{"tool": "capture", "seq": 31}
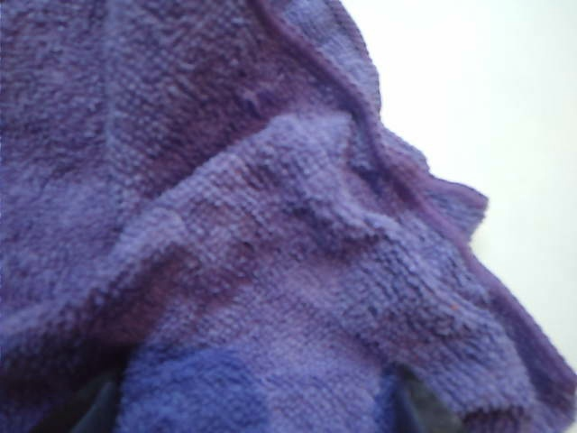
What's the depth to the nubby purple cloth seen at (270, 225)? 10.4 centimetres.
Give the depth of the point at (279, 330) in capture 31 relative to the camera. 10.4 centimetres.
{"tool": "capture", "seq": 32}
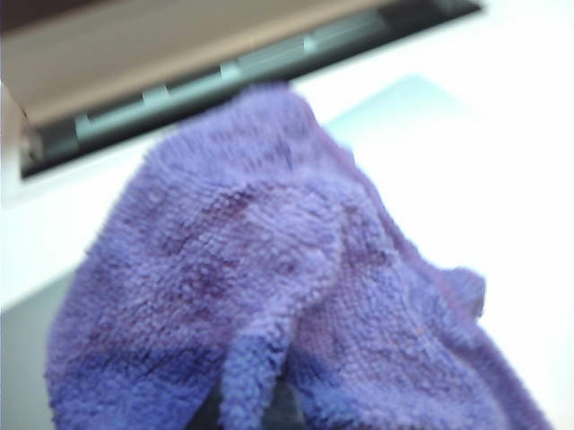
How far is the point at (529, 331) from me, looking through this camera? 16.3 centimetres.
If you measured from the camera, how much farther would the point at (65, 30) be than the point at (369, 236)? 20.0 centimetres.
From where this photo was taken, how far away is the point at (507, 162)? 21.3 centimetres.
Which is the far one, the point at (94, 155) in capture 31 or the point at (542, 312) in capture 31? The point at (542, 312) in capture 31.
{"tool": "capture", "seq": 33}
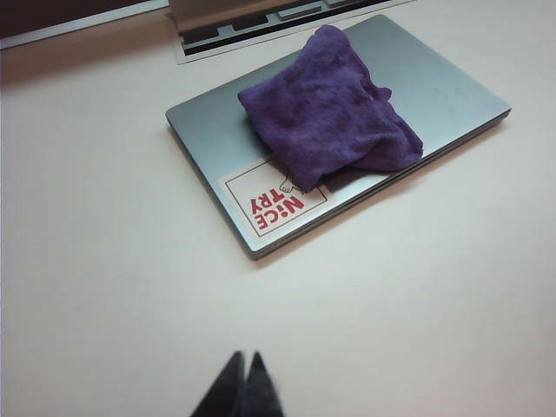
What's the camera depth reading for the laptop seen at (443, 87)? 45.8 centimetres.
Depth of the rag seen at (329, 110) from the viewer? 38.5 centimetres.
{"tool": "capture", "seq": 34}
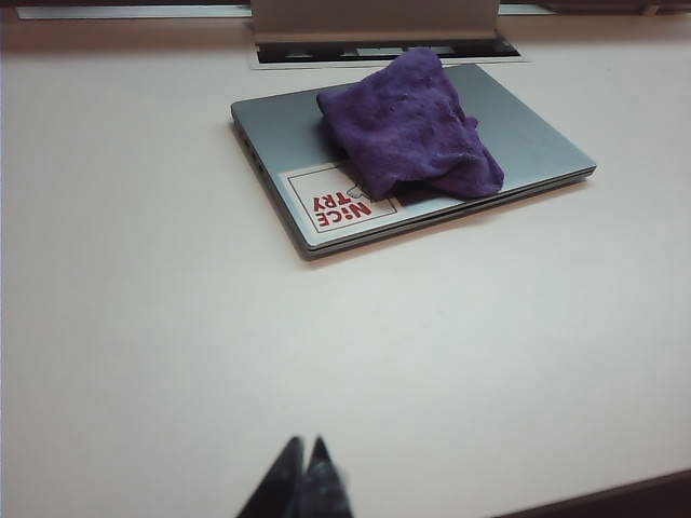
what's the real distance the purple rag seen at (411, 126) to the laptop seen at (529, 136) 16.8 centimetres.
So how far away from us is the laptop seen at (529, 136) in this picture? 53.9 centimetres.
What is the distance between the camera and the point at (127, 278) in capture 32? 10.9 centimetres.
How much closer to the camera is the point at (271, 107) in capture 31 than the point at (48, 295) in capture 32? 9.2 centimetres.
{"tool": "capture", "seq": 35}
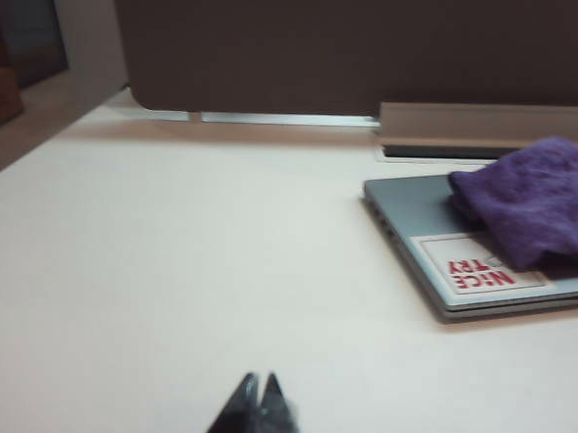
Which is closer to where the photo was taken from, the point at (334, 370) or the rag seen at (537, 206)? The point at (334, 370).
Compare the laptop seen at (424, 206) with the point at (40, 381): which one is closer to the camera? The point at (40, 381).
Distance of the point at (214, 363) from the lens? 32.1 centimetres.
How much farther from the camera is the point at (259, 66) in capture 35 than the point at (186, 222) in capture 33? 33.2 centimetres.
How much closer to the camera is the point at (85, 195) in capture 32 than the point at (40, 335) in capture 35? 7.6 centimetres.
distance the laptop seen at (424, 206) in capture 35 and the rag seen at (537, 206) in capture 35 11.7 centimetres.
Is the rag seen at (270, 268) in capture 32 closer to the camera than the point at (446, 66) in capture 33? Yes.
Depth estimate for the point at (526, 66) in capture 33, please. 49.3 centimetres.
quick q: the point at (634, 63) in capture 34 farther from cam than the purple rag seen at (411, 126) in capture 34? Yes.
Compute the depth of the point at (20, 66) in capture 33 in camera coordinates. 59.9 centimetres.
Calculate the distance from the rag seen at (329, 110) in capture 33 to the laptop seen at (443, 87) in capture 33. 16.4 centimetres.
